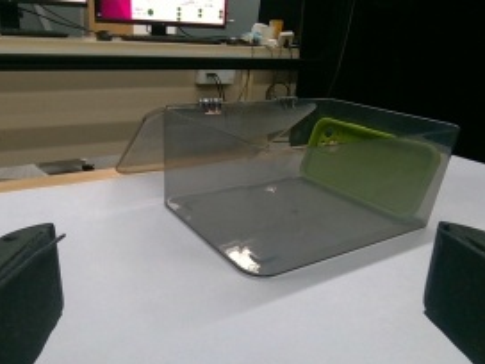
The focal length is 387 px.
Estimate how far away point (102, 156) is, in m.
1.52
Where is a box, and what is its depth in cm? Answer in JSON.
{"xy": [266, 232], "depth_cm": 26.8}
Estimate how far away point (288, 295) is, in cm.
26.7
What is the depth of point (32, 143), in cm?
136.9
